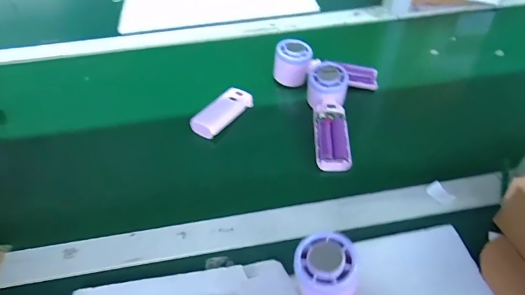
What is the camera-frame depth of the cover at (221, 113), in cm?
54.6
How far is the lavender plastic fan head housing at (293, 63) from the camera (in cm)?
59.1
